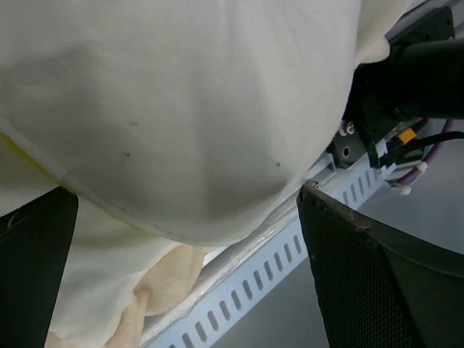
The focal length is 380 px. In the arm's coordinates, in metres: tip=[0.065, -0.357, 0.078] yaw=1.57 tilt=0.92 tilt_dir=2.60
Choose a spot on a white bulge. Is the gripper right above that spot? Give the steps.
White bulge: pixel (156, 80)
Going straight down, the gripper lands at: (182, 195)
Error right in the picture ≈ -0.022 m
Error up in the picture ≈ 0.043 m
Picture right, in the arm's axes = (cos(yaw), sin(yaw)) = (cos(1.57), sin(1.57)) = (0.001, 1.000)
Picture up, in the arm's axes = (-sin(yaw), cos(yaw)) = (-1.000, 0.001)
Move = error right × picture right + error up × picture up = -0.022 × (0.001, 1.000) + 0.043 × (-1.000, 0.001) = (-0.043, -0.022) m
Goal = tip + move = (0.065, -0.357) + (-0.043, -0.022) = (0.022, -0.379) m
Length of the move = √((-0.043)² + (-0.022)²) = 0.048 m
Lined up (within 0.02 m)? 0.048 ≥ 0.02, so no
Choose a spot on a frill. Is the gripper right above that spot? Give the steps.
Frill: pixel (151, 295)
Going straight down, the gripper lands at: (182, 195)
Error right in the picture ≈ 0.018 m, after correcting for the viewing angle (in raw pixels, the point is left of the landing spot)
Error up in the picture ≈ -0.075 m
Picture right, in the arm's axes = (cos(yaw), sin(yaw)) = (cos(1.57), sin(1.57)) = (0.001, 1.000)
Picture up, in the arm's axes = (-sin(yaw), cos(yaw)) = (-1.000, 0.001)
Move = error right × picture right + error up × picture up = 0.018 × (0.001, 1.000) + (-0.075) × (-1.000, 0.001) = (0.075, 0.018) m
Goal = tip + move = (0.065, -0.357) + (0.075, 0.018) = (0.140, -0.339) m
Length of the move = √(0.075² + 0.018²) = 0.077 m
Lined up (within 0.02 m)? 0.077 ≥ 0.02, so no
